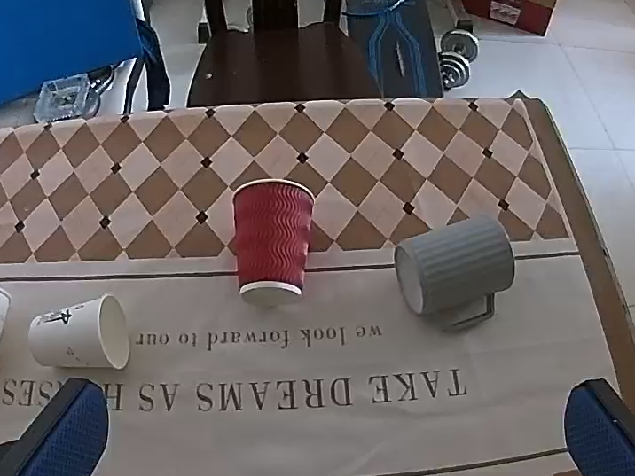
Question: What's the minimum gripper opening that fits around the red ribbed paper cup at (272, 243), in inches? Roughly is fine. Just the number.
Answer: 3

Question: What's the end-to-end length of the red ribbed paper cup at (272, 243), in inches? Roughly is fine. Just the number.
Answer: 5

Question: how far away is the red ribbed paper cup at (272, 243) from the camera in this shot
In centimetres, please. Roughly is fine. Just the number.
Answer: 54

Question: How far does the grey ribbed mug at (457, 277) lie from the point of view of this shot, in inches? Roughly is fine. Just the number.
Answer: 20

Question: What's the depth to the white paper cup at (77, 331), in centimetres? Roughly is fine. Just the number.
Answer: 47

